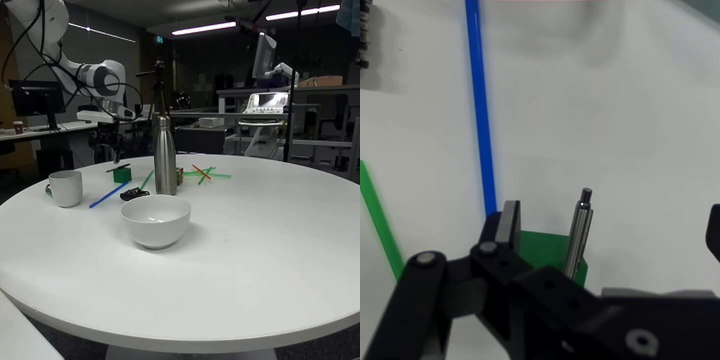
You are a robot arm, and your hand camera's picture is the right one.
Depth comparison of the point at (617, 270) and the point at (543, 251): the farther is the point at (617, 270).
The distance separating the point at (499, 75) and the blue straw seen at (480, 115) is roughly 2.9 cm.
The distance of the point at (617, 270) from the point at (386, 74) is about 21.4 cm.
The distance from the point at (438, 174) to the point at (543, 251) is 8.8 cm.
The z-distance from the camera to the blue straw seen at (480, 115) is 22.7 cm.
